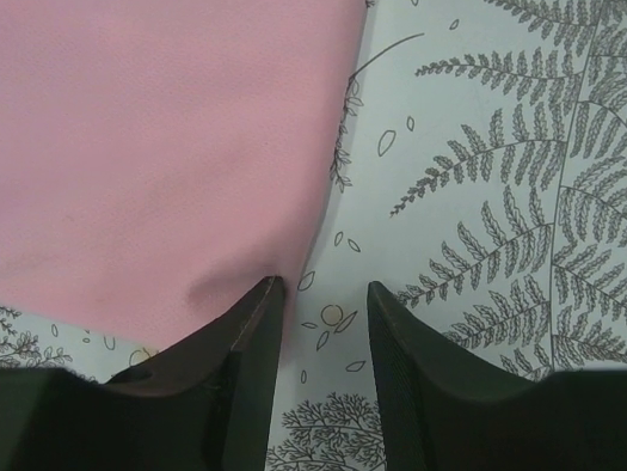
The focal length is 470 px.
Q: Is the point at (x=403, y=440) less than 10 cm out from the lens? Format: JSON
A: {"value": true}
Q: Can you tell how far the point at (x=317, y=104) is from the camera in centimetres? Format: JSON
A: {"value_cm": 14.3}
Q: Find the depth of the point at (x=65, y=172). Use centimetres. Format: JSON
A: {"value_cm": 15.6}
Q: camera to the point at (x=130, y=188) distance pls
Use centimetres. Format: JSON
A: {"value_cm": 15.5}
Q: Please determine how far apart the point at (x=528, y=97) and the point at (x=317, y=104) are. Use centimetres. Format: JSON
A: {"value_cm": 6.3}
Q: Depth of the point at (x=533, y=48) from the viewer in centimetres? Format: JSON
A: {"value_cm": 13.4}
Q: quick q: the point at (x=528, y=97) under 20 cm from the cam? Format: JSON
A: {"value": true}
Q: How far into the scene is the point at (x=538, y=289), counting from the camera in centimetres? Format: JSON
A: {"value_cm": 14.5}
